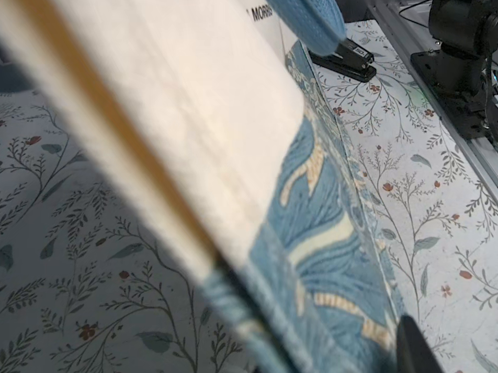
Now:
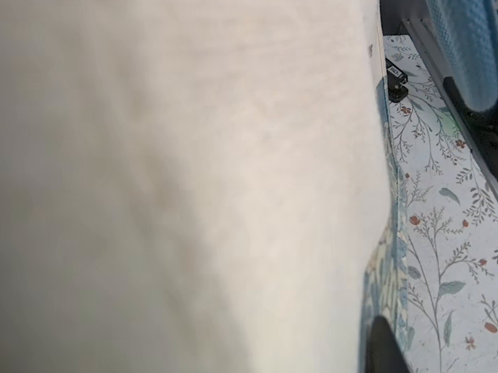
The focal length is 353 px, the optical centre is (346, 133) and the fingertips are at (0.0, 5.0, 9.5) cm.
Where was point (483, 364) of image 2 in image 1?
[460, 308]
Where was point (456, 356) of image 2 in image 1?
[434, 304]
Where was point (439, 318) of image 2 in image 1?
[415, 272]
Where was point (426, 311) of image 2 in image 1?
[402, 267]
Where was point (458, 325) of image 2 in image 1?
[434, 276]
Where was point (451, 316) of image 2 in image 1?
[426, 269]
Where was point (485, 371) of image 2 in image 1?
[462, 314]
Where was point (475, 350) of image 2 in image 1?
[451, 296]
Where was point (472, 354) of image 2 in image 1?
[448, 300]
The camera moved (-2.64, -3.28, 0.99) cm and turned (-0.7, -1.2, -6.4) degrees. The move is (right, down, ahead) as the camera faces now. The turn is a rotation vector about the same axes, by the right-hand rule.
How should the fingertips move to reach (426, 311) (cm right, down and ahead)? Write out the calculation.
Same point in image 1: (402, 267)
Lens distortion: small, but non-square pixels can throw off triangulation
Depth by eye ≈ 32.6 cm
Right of the camera ≈ 7.4 cm
Down from the camera ≈ 15.4 cm
From the fingertips = (right, down, depth) - fingertips = (7.4, 15.4, 32.6) - (0.0, 5.0, 9.5) = (7.4, 10.4, 23.1) cm
Would closing now pinch that exact spot? no
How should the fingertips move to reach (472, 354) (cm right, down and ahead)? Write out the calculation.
Same point in image 1: (448, 300)
Lens distortion: small, but non-square pixels can throw off triangulation
Depth by eye ≈ 30.2 cm
Right of the camera ≈ 10.8 cm
Down from the camera ≈ 17.7 cm
From the fingertips = (right, down, depth) - fingertips = (10.8, 17.7, 30.2) - (0.0, 5.0, 9.5) = (10.8, 12.7, 20.7) cm
Would closing now pinch that exact spot? no
